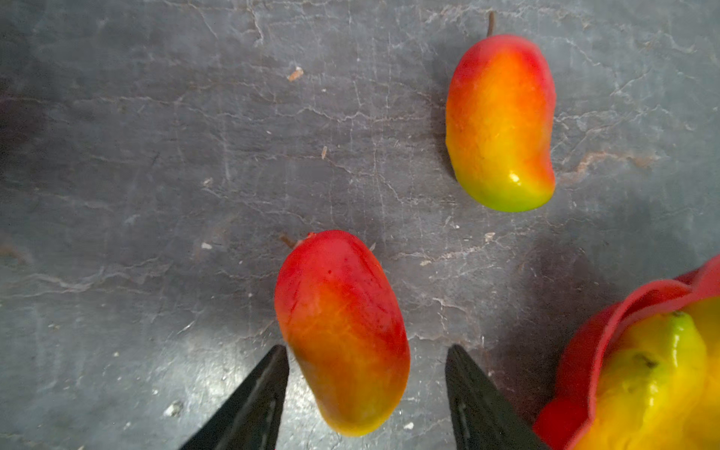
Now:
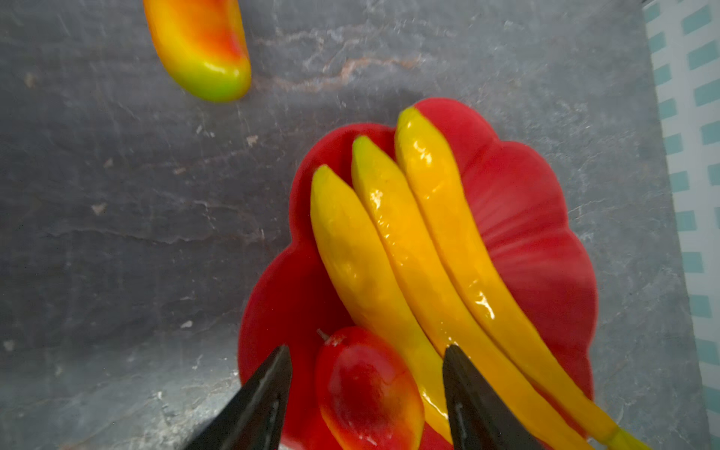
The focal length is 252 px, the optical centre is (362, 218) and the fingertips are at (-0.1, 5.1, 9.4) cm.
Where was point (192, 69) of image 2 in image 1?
[505, 188]
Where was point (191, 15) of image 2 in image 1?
[529, 133]
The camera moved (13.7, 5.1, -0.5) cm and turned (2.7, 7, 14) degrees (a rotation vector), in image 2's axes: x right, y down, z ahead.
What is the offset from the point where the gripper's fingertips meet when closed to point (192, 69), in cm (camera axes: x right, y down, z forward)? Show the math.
In image 1: (505, 188)
Lens distortion: small
With the camera's turn undone = (505, 188) rotated by (-2.7, -7, -14) degrees = (457, 173)
Disparity in x = 457 - 192 = 265 px
Pixels from centre = 457 - 362 = 95 px
Depth = (focal length * move right - pixels from centre * move ahead) / disparity = (252 * 13.7 - 95 * (-0.5)) / 265 = (3452.4 - (-47.5)) / 265 = 3499.9 / 265 = 13.2 cm
Right of the camera ≈ -9.0 cm
Down from the camera ≈ -7.3 cm
From the fingertips = (right, down, depth) - fingertips = (-9.0, -7.3, 13.2) - (-0.1, 5.1, 9.4) = (-8.9, -12.4, 3.8) cm
If I closed now, would that point be between the fingertips? no
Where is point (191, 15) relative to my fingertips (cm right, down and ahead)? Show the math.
In image 1: (529, 133)
Lens distortion: small
With the camera's turn undone = (529, 133) rotated by (-2.7, -7, -14) degrees = (464, 120)
Disparity in x = 464 - 191 = 273 px
Pixels from centre = 464 - 362 = 102 px
Depth = (focal length * move right - pixels from centre * move ahead) / disparity = (252 * 13.7 - 102 * (-0.5)) / 273 = (3452.4 - (-51)) / 273 = 3503.4 / 273 = 12.8 cm
Right of the camera ≈ -8.7 cm
Down from the camera ≈ -9.7 cm
From the fingertips = (right, down, depth) - fingertips = (-8.7, -9.7, 12.8) - (-0.1, 5.1, 9.4) = (-8.6, -14.8, 3.4) cm
If I closed now, would that point be between the fingertips? no
